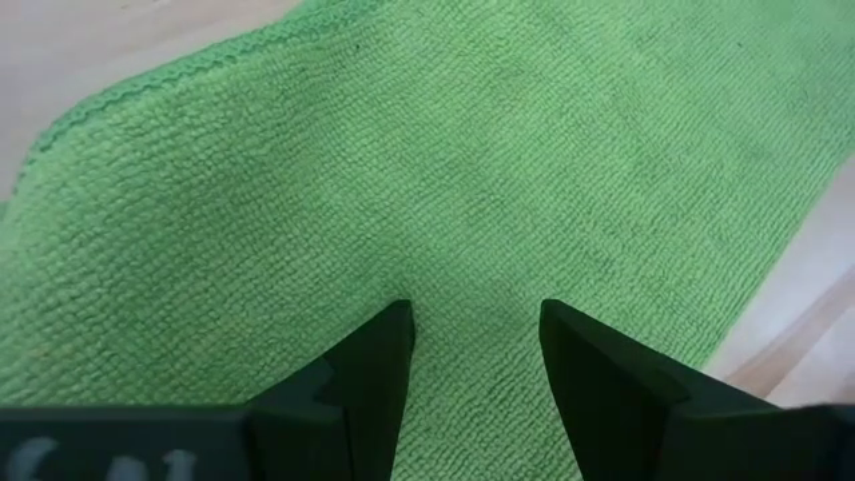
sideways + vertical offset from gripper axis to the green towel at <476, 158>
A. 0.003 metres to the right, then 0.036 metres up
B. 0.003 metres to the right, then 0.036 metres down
A.
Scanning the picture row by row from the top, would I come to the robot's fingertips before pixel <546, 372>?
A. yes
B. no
A.
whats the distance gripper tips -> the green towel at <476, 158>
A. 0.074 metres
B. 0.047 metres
B.
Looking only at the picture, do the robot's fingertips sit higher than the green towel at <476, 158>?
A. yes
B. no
B.
